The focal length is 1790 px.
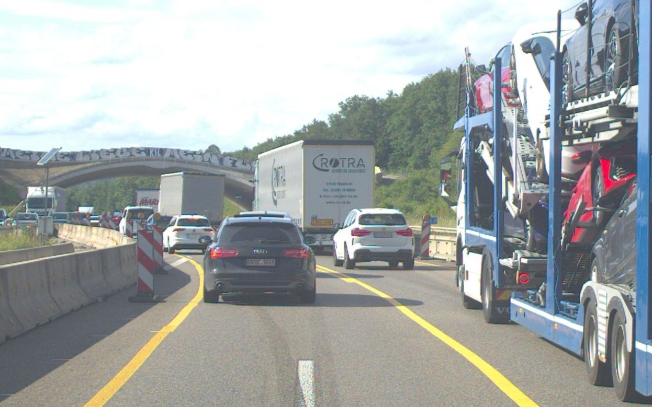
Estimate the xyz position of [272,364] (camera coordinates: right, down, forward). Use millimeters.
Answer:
(-519, 1574, 17555)

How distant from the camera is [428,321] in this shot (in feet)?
80.9

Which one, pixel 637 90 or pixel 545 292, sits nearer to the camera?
pixel 637 90

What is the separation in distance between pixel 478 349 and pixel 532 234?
4775 millimetres

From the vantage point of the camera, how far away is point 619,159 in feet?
57.3

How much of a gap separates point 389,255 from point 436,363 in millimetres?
30228

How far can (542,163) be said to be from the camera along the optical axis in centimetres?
2249

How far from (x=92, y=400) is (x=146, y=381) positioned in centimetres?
159

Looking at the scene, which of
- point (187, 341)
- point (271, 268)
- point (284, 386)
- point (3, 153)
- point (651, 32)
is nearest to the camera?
point (3, 153)

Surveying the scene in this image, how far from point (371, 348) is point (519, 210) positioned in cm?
412

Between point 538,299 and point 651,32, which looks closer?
point 651,32

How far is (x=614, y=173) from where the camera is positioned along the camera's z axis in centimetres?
1816

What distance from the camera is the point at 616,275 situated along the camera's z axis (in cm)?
1758

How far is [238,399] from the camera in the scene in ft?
47.6

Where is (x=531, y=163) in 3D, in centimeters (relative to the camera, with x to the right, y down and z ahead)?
(259, -50, 2261)

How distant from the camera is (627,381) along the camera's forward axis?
50.2ft

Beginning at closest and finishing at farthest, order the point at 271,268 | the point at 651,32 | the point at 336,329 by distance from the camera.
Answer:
1. the point at 651,32
2. the point at 336,329
3. the point at 271,268

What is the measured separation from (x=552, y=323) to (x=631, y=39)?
13.5 ft

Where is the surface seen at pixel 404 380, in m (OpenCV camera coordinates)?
(0.71, 1.60, 16.19)

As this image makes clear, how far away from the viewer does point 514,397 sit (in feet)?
48.4

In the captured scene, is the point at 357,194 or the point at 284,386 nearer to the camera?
the point at 284,386

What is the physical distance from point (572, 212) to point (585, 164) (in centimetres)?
357

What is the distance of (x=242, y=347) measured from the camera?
1984 centimetres
